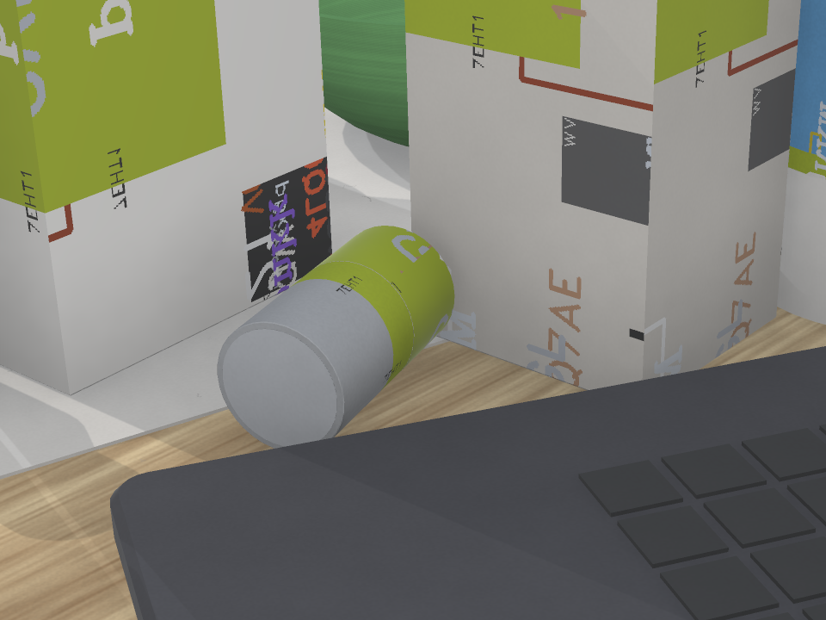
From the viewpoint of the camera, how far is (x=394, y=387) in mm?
395

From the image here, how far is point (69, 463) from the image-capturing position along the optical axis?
0.365 metres

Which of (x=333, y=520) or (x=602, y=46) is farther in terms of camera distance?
(x=602, y=46)

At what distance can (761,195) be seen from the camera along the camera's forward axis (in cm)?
39.6

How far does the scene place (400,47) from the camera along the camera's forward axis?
49.0 cm

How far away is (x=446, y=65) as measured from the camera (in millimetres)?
381

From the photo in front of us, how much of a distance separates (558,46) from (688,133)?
0.036 m

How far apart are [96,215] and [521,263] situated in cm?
10.4

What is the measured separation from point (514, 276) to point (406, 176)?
143 millimetres

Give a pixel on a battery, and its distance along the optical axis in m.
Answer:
(335, 337), 0.354 m

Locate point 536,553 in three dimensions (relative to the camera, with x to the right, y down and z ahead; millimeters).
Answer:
(24, 47, 306)

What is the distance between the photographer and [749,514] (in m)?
0.314

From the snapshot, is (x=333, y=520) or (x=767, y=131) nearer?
(x=333, y=520)

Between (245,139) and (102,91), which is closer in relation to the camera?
(102,91)

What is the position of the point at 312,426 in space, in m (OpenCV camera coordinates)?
(-0.023, 0.026, 0.358)

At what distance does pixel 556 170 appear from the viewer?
37.0 centimetres

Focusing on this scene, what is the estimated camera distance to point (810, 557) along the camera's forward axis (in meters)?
0.301

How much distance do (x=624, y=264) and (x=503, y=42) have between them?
5.8 cm
